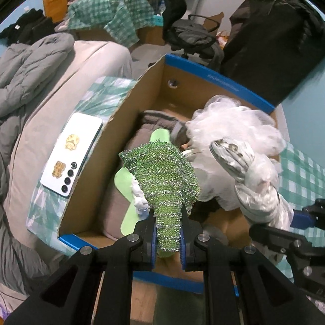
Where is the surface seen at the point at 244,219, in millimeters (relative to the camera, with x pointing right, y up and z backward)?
(133, -92, -212)

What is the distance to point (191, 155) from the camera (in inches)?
8.36

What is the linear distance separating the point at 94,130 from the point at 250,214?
0.282 m

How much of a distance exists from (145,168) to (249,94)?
243 millimetres

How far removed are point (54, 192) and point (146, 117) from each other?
209 millimetres

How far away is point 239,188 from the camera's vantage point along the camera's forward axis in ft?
0.398

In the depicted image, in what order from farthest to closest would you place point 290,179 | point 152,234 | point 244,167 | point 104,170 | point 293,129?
point 293,129
point 290,179
point 104,170
point 244,167
point 152,234

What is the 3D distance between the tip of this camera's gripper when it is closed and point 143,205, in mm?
58

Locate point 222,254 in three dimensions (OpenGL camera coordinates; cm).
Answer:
(2.9, -4.5, -6.1)

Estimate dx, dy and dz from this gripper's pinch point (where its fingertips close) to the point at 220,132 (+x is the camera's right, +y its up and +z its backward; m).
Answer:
(0.064, 0.075, -0.040)

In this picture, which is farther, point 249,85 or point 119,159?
point 249,85

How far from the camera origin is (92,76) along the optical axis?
0.658 metres

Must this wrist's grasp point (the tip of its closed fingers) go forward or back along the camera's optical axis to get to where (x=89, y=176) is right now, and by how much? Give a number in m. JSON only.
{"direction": "forward", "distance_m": 0.029}

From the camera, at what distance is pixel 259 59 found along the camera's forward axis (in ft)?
2.166

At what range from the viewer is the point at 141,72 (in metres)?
1.323

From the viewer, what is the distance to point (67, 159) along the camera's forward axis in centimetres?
24.4

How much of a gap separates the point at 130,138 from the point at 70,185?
13.4 centimetres

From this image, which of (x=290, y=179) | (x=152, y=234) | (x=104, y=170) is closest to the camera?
(x=152, y=234)

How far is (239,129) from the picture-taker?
6.44 inches

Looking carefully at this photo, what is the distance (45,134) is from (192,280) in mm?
713

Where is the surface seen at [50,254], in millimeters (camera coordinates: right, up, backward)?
(-332, -266, -301)

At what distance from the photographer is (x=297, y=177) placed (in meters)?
0.319

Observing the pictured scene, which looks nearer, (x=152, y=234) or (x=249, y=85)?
(x=152, y=234)

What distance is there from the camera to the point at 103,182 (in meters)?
0.203

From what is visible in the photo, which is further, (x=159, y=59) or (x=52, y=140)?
(x=52, y=140)

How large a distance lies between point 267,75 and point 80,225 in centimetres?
120.0

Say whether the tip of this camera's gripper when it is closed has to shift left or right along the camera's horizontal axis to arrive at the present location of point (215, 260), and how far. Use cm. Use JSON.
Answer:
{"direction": "right", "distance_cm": 2.1}
